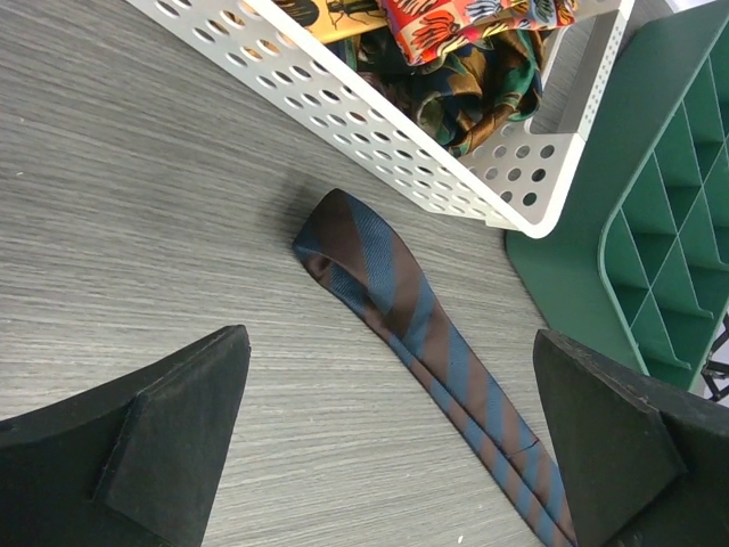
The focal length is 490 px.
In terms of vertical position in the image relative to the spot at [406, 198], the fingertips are further down.
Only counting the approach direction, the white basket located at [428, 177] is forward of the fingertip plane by 4 inches.
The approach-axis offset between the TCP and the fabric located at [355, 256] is 3 inches.
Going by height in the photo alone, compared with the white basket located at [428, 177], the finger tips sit lower.
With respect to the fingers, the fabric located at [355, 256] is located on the left.
